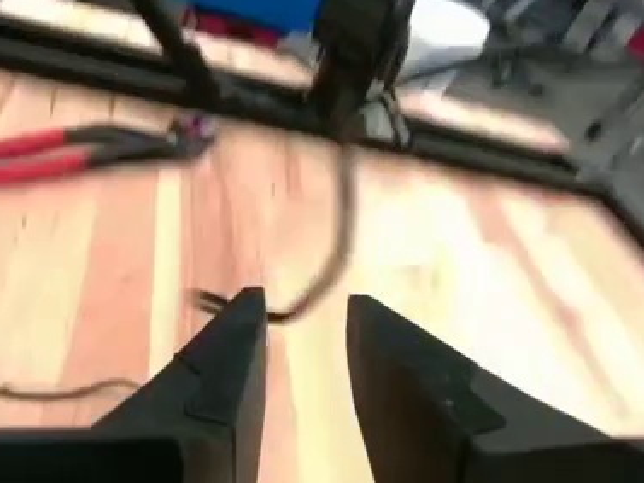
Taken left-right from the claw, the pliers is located twelve centimetres left.
